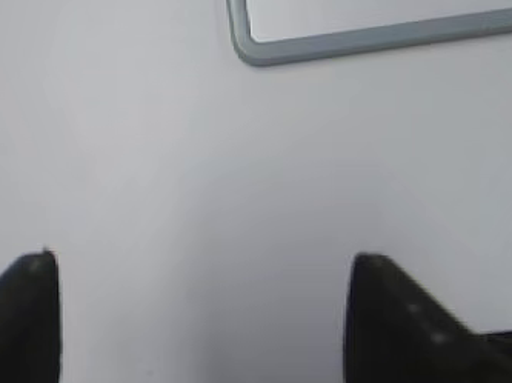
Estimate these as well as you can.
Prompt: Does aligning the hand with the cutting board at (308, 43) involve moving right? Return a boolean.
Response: true

